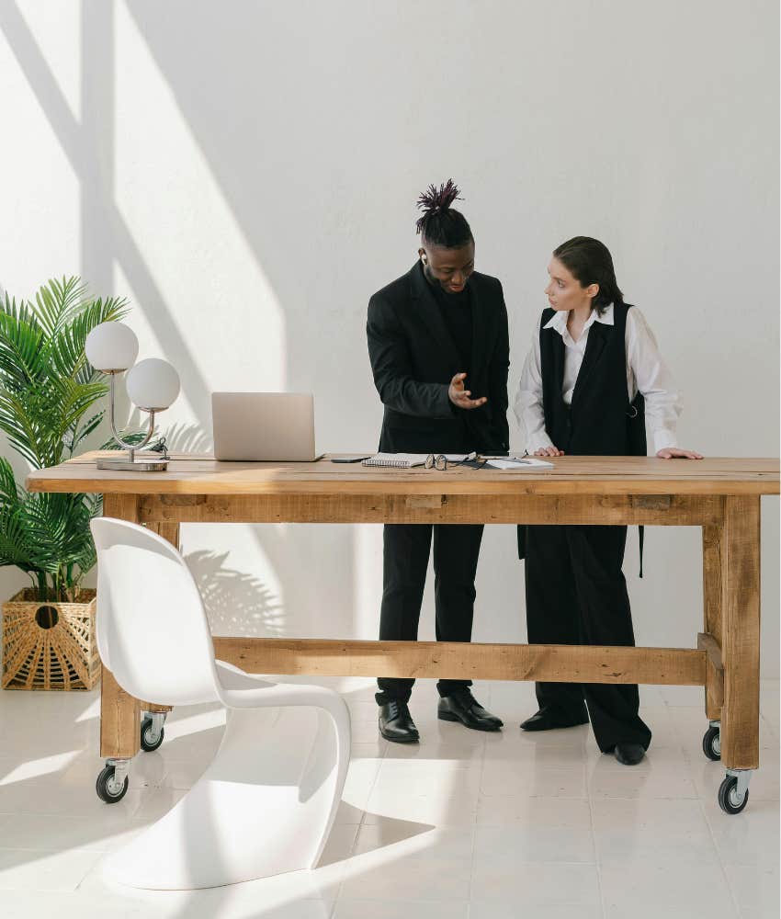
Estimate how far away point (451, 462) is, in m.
3.238
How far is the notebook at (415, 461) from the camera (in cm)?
327.8
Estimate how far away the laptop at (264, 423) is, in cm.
331.1
